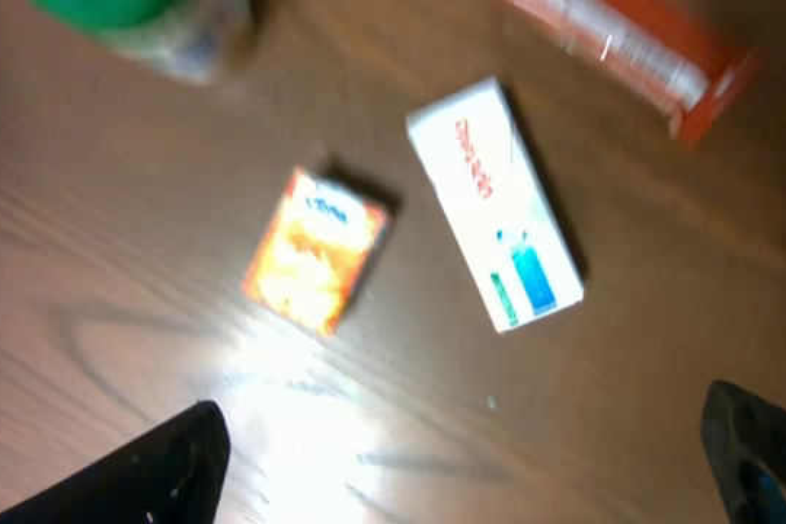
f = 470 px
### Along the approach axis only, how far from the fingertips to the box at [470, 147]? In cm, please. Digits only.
16.8

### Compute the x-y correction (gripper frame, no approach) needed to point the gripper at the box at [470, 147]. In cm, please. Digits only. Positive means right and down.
0.9, -2.4

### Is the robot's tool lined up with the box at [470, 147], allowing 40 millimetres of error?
Yes

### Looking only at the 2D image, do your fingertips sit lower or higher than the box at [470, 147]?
Lower

